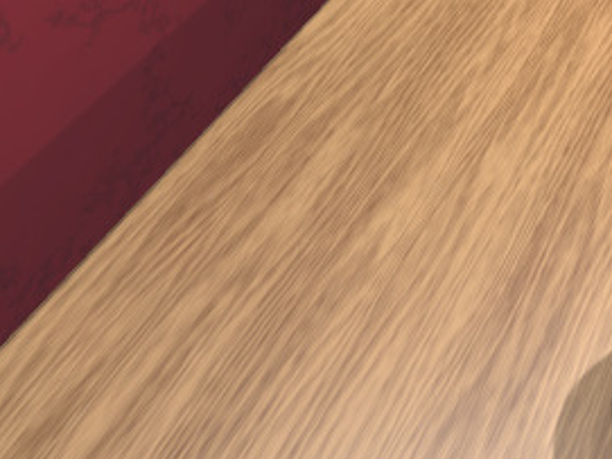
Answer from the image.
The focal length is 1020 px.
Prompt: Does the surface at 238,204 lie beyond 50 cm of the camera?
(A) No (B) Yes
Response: A

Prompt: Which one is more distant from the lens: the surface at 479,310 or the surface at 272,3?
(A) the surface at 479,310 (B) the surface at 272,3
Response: B

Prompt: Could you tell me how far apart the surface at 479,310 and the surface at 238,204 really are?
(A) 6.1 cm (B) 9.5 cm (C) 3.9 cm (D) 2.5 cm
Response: B

